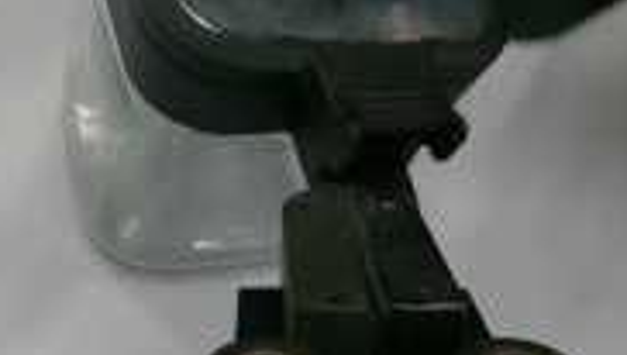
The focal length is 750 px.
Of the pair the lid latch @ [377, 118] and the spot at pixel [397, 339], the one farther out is the lid latch @ [377, 118].
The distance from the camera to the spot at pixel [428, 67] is 122 mm.
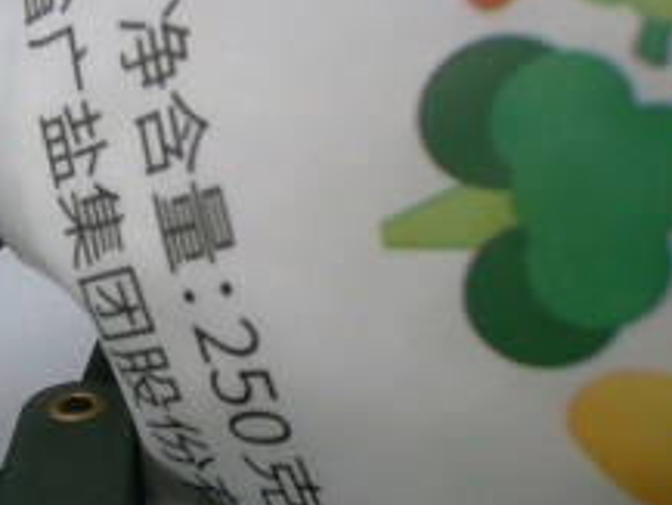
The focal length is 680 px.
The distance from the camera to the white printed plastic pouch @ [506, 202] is 53 mm.
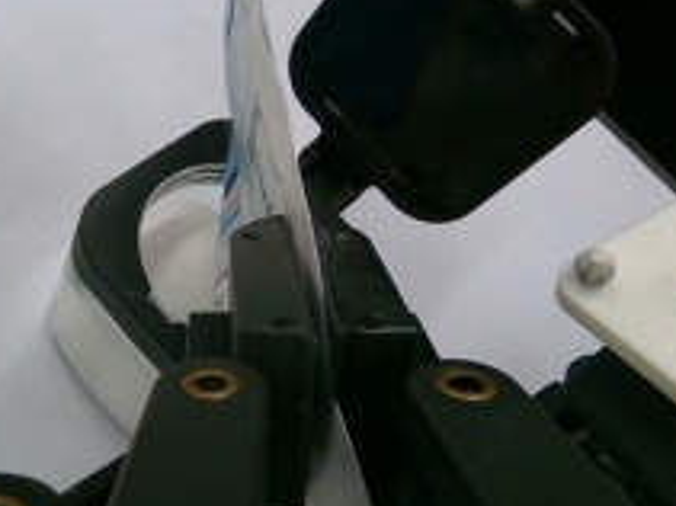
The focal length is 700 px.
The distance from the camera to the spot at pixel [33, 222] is 253 mm.
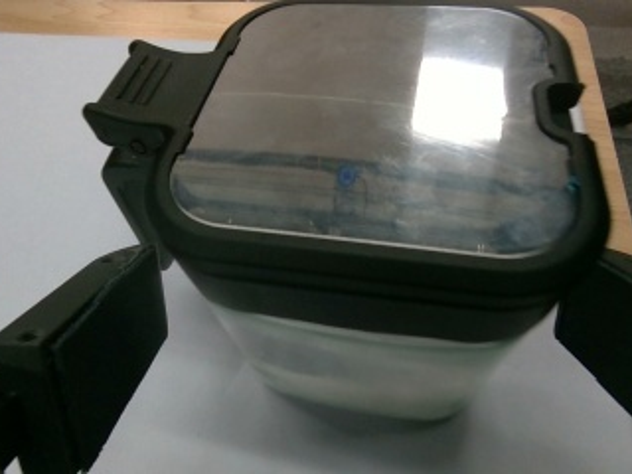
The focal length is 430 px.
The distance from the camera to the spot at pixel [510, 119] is 79 mm.
